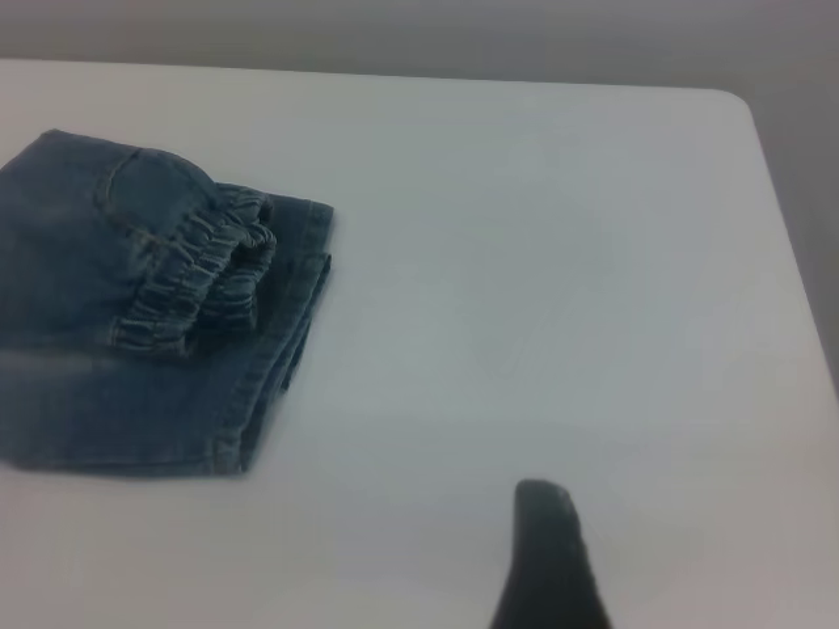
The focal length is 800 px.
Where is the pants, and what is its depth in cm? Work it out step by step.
Location: (78, 341)
Endpoints: (148, 475), (170, 153)
Span in the image = √((170 - 148)² + (475 - 153)²) = 323 px
Physical span ≈ 21.7 cm
Depth = focal length × physical span / span in the image = 800 × 21.7 / 323 = 53.7 cm
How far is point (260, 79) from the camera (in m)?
0.736
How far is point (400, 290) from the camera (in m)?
0.578
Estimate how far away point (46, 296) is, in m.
0.500
